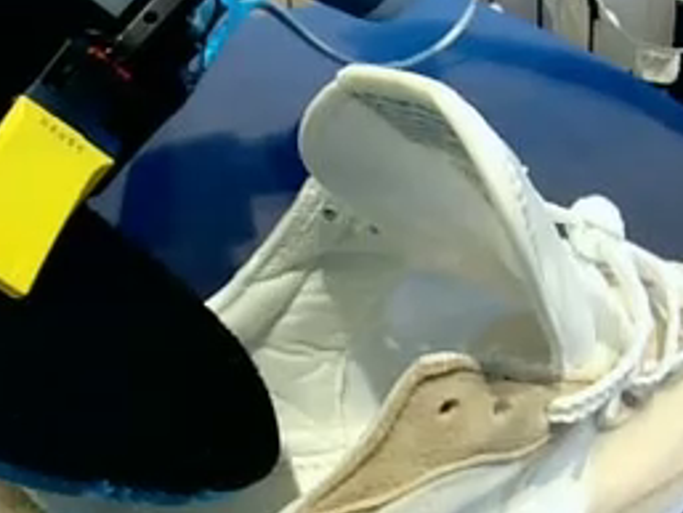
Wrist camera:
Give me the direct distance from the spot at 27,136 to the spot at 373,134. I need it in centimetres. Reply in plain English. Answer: A straight line from the spot at 27,136 to the spot at 373,134 would be 7.6 cm long.
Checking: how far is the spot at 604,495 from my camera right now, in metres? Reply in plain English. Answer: The spot at 604,495 is at a depth of 0.144 m.
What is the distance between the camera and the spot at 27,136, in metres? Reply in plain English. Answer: Measured from the camera, the spot at 27,136 is 0.101 m away.
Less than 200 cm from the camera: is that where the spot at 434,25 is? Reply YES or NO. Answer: YES
